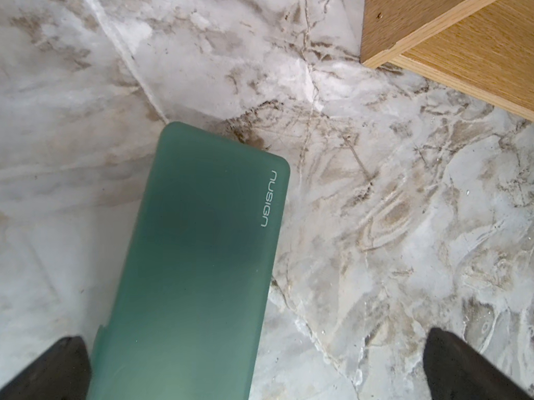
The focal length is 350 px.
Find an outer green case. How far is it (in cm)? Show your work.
Pixel: (177, 343)
Opposite edges: (119, 286), (263, 313)
Apparent span = sqrt((263 - 119)^2 + (313 - 286)^2) = 147 px
True span: about 6.3 cm
Distance from the camera = focal length * true span / apparent span = 350 * 6.3 / 147 = 15.0 cm
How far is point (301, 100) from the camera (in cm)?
22.1
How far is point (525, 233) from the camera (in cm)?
28.5
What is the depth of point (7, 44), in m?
0.164
